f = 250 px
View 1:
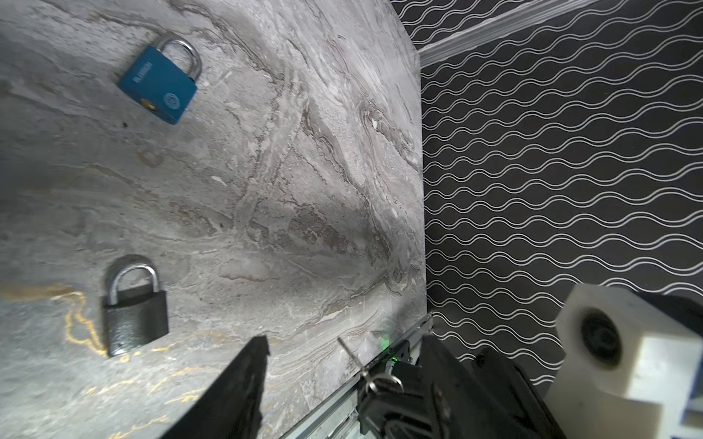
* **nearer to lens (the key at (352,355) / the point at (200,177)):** The point at (200,177)
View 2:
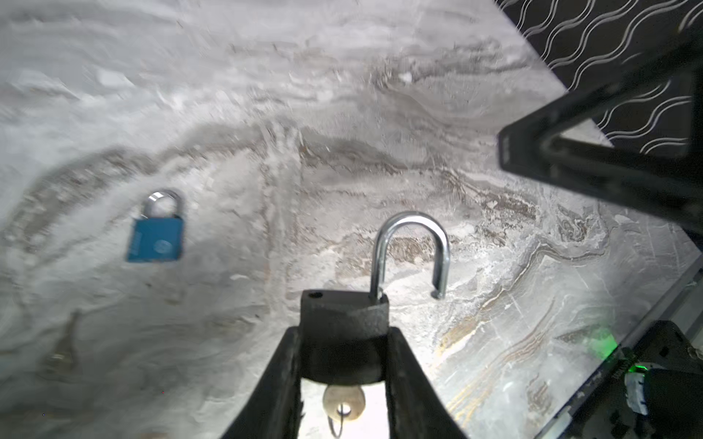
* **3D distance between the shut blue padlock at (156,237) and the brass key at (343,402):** 20.5 centimeters
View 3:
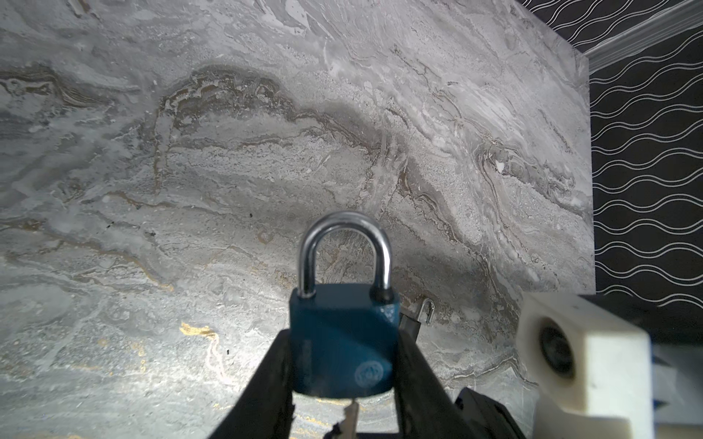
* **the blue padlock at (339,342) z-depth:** 8.0 centimeters
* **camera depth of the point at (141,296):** 19.7 centimeters
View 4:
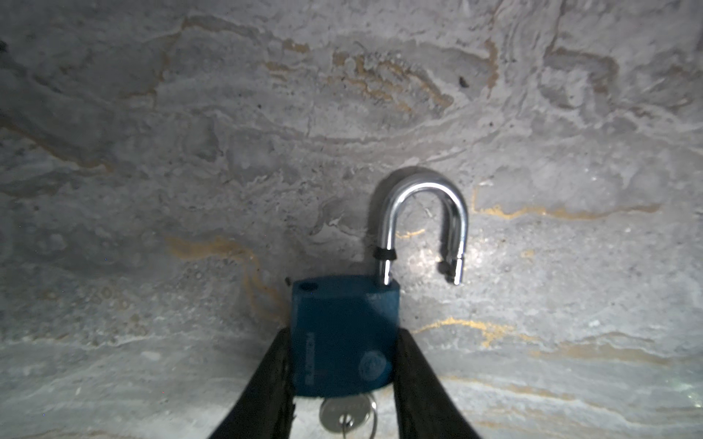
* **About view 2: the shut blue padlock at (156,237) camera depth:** 21.0 centimeters
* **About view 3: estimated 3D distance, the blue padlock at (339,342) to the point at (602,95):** 82.0 centimeters
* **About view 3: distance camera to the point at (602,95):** 56.7 centimeters
